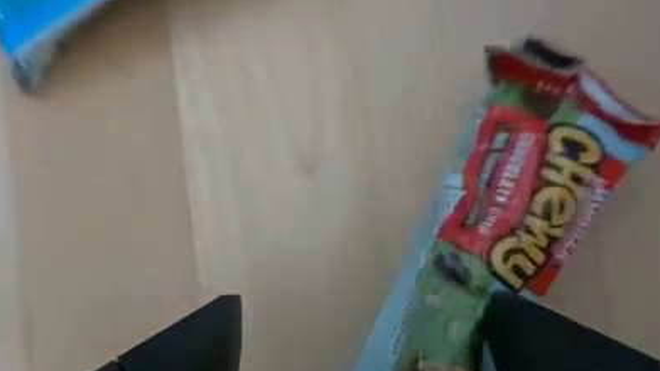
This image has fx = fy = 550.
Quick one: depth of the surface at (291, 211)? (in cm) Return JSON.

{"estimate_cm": 13.2}

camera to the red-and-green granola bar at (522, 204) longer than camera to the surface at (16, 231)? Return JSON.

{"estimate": false}

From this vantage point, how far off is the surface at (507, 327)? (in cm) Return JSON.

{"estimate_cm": 9.6}

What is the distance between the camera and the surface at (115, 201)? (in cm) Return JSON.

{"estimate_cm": 13.6}

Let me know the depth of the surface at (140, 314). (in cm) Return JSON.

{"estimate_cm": 13.1}

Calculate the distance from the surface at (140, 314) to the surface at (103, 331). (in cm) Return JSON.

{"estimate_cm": 1.1}

